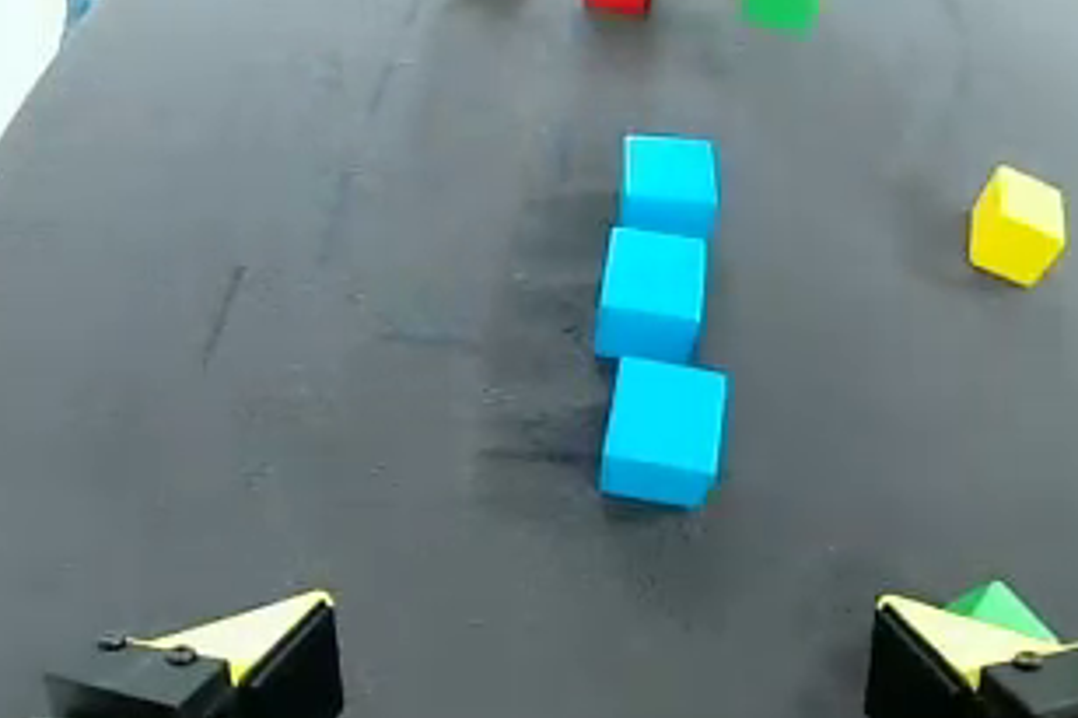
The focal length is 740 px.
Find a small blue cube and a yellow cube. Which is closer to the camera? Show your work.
Small blue cube: pixel (663, 429), depth ≈ 19.4 cm
Yellow cube: pixel (1023, 215), depth ≈ 24.4 cm
Compare the depths: 19.4 < 24.4
Answer: small blue cube
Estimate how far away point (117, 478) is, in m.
0.20
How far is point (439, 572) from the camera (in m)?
0.20
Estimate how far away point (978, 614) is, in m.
0.17
